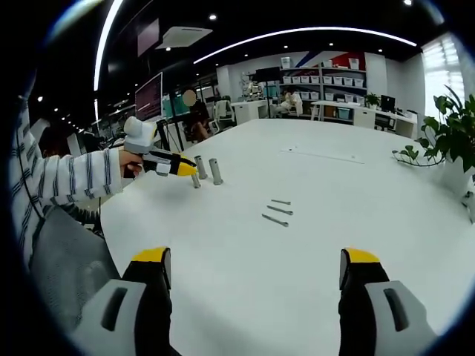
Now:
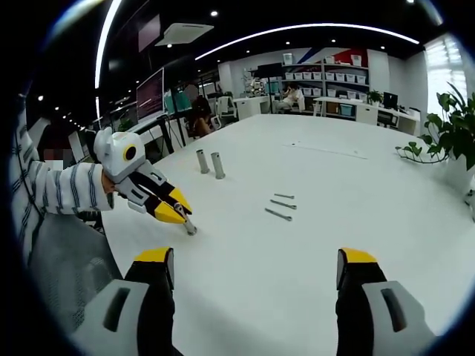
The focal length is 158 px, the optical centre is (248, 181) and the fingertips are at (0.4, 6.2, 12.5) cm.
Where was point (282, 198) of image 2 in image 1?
[279, 204]
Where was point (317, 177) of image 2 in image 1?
[313, 182]
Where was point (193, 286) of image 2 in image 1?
[190, 288]
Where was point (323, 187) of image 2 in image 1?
[319, 192]
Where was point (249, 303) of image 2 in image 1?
[245, 306]
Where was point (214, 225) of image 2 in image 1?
[211, 230]
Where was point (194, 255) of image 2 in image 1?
[191, 258]
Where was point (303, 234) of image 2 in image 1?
[300, 239]
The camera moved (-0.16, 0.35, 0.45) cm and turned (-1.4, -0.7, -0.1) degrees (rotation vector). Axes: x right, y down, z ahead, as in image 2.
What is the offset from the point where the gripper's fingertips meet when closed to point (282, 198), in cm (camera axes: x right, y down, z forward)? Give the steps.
Match in image 1: (279, 204)
Lens distortion: small
Corrected for the turn = (279, 204) rotated by (1.4, 0.7, 0.1) degrees = (281, 200)
Disparity in y = 200 - 198 = 2 px, too small to triangulate
Depth by eye ≈ 29.4 cm
Right of the camera ≈ 6.6 cm
Down from the camera ≈ 3.3 cm
Offset = (right, down, depth) - fingertips = (6.6, 3.3, 29.4) - (0.4, 6.2, 12.5) = (6.2, -2.9, 16.9) cm
If I closed now, would that point be between the fingertips? no
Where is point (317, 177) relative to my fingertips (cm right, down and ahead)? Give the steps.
Match in image 1: (313, 182)
Lens distortion: small
Corrected for the turn = (313, 182) rotated by (1.4, 0.7, 0.1) degrees = (315, 178)
Disparity in x = 315 - 317 = -2 px, too small to triangulate
Depth by eye ≈ 33.5 cm
Right of the camera ≈ 15.8 cm
Down from the camera ≈ -0.8 cm
Offset = (right, down, depth) - fingertips = (15.8, -0.8, 33.5) - (0.4, 6.2, 12.5) = (15.4, -7.0, 21.0) cm
If I closed now, would that point be between the fingertips? no
